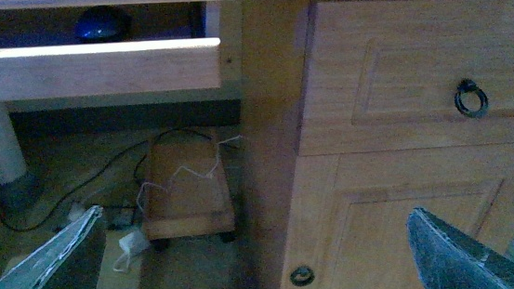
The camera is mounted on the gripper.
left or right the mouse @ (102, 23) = left
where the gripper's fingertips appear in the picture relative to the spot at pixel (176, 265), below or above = above
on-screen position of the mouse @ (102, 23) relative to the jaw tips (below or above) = above
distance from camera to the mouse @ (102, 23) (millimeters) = 381
